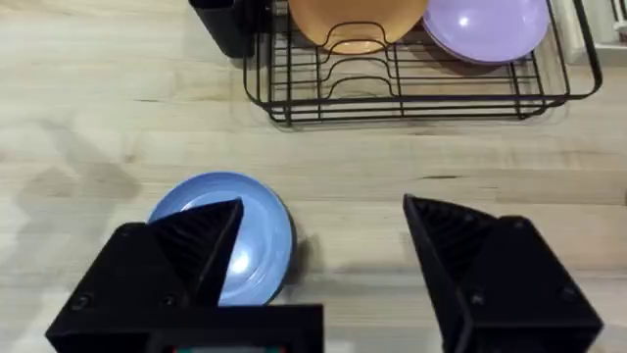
Operator: Guess how far pixel [247, 59] is from the lens.
a) 51.5 cm
b) 182.7 cm
c) 344.1 cm
d) 97.0 cm
Robot: a)
Operator: Report the depth value at pixel [200, 131].
a) 29.2 cm
b) 48.3 cm
c) 17.6 cm
d) 79.9 cm
Robot: b)
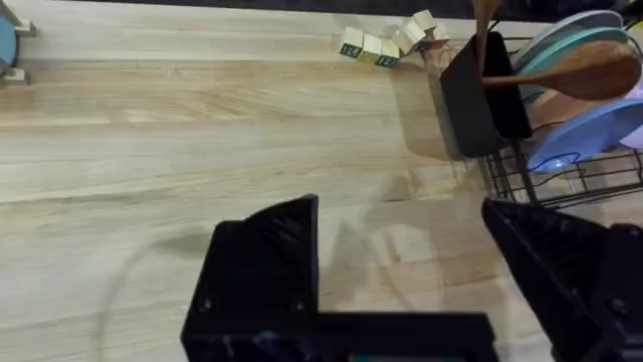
Operator: Guess how far pixel [164, 125] is from the lens.
a) 49.2 cm
b) 100.7 cm
Robot: a)
Operator: Report the depth value at pixel [212, 152].
a) 49.9 cm
b) 30.4 cm
Robot: a)
